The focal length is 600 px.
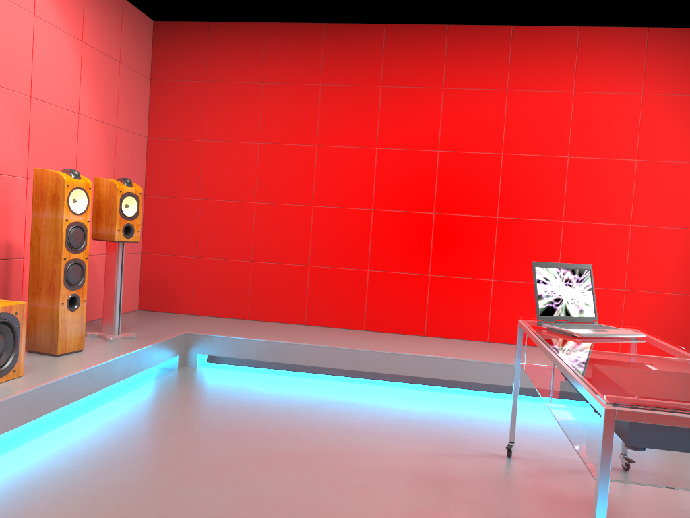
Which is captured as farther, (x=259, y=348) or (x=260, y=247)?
(x=260, y=247)

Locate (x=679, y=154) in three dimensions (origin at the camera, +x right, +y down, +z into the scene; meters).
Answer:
(2.53, -0.79, 4.52)

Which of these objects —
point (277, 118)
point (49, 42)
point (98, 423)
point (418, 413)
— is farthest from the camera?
point (277, 118)

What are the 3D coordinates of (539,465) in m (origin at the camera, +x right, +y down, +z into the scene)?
(0.93, 0.99, 2.86)

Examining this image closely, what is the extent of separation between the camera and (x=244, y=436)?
9.81 ft

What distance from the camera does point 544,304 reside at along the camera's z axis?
104 inches

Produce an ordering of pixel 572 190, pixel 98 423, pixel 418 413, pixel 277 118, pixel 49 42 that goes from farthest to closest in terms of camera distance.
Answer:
pixel 277 118
pixel 572 190
pixel 49 42
pixel 418 413
pixel 98 423

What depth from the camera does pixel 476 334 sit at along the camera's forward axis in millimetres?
4793

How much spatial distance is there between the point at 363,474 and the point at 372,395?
4.24 feet

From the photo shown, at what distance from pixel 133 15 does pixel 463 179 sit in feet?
9.72

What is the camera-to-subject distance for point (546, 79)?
15.2ft

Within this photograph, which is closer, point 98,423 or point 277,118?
point 98,423

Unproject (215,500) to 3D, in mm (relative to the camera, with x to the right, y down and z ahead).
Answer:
(-490, 917, 2269)

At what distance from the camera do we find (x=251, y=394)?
373 centimetres

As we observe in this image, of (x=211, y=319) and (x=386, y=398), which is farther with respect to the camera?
(x=211, y=319)

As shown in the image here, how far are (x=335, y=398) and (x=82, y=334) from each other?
157 centimetres

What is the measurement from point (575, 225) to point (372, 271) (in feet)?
5.36

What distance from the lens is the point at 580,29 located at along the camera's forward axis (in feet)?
15.1

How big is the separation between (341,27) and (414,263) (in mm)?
2017

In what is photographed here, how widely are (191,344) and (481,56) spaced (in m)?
3.14

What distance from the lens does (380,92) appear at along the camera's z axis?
4849mm

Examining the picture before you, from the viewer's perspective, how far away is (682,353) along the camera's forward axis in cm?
219

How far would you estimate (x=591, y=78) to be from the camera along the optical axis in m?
4.60
